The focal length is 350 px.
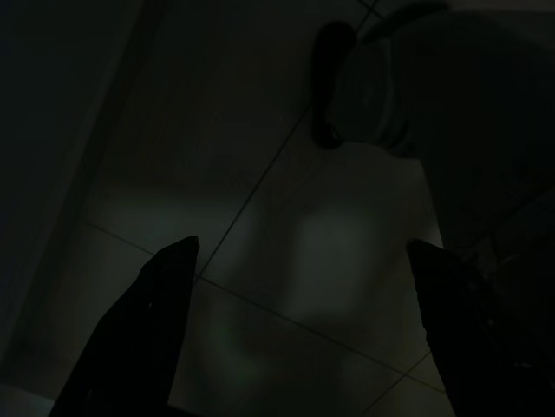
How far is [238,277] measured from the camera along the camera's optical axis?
666 millimetres

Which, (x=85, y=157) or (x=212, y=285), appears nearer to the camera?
(x=85, y=157)

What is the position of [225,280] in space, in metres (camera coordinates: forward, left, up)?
(0.668, 0.099, -0.136)

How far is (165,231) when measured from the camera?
619 mm

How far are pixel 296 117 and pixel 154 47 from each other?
9.05 inches

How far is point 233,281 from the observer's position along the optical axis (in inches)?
26.35

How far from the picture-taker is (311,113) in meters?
0.546

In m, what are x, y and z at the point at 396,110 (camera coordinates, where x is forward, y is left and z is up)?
(0.216, -0.075, 0.061)

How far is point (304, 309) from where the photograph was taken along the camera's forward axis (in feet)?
2.326

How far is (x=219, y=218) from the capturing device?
61.0cm

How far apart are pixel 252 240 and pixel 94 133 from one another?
0.306 metres

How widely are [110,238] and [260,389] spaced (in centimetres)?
49.2

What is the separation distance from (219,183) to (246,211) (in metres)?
0.068

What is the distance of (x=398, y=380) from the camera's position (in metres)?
0.808

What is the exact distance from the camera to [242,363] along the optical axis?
0.775m

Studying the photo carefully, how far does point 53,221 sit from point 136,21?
0.302 m

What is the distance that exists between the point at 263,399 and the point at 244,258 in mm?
399

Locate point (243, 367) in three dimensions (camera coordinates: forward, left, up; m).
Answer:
(0.782, 0.078, -0.359)

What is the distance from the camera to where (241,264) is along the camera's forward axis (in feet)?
2.142

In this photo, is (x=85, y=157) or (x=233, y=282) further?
(x=233, y=282)
